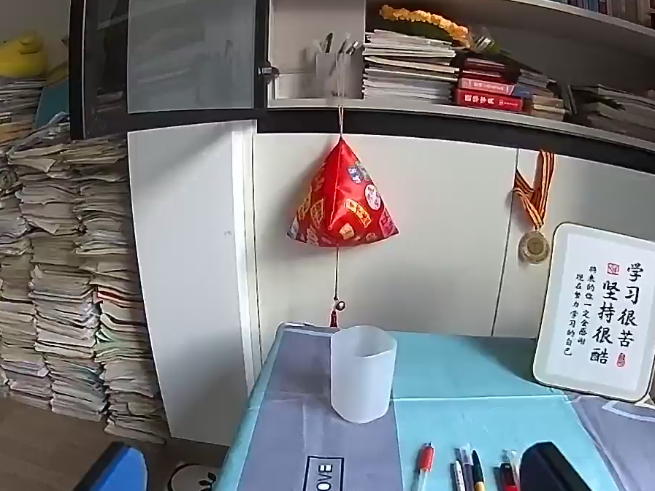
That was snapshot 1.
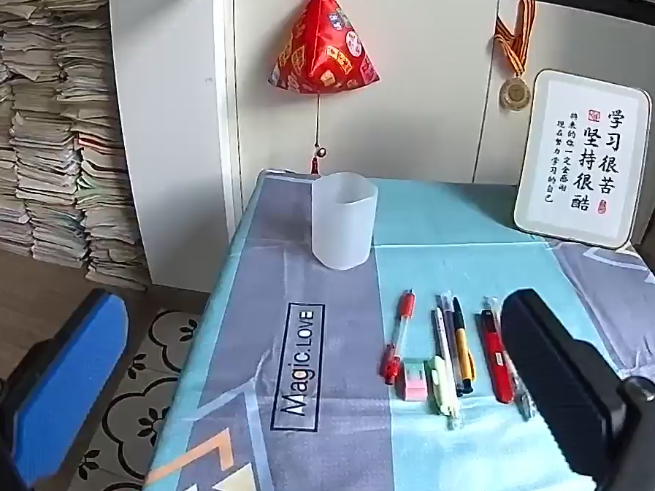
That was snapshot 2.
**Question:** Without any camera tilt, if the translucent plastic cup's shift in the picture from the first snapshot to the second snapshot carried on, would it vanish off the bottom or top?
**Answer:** top

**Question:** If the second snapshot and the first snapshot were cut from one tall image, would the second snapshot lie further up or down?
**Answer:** down

